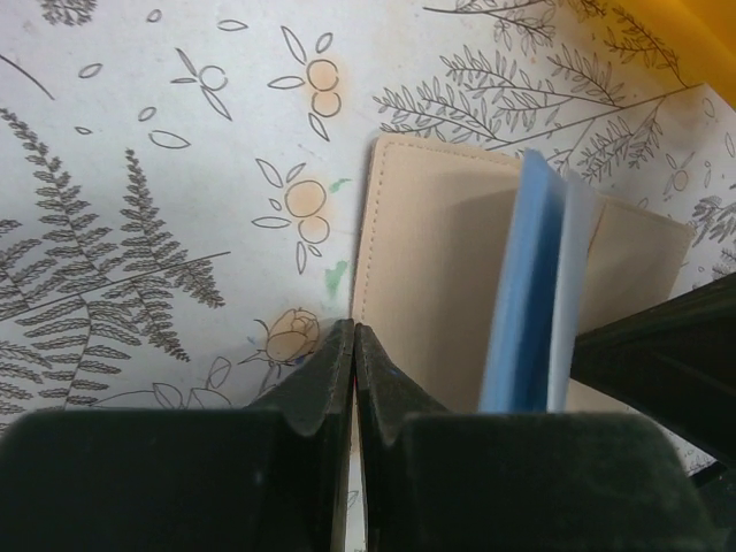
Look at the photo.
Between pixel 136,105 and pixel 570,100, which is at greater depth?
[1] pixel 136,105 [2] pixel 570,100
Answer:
[2] pixel 570,100
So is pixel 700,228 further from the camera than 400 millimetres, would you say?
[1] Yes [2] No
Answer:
[2] No
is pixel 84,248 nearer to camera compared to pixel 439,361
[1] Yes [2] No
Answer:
[1] Yes
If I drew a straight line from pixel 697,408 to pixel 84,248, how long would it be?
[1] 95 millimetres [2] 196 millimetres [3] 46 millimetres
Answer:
[2] 196 millimetres
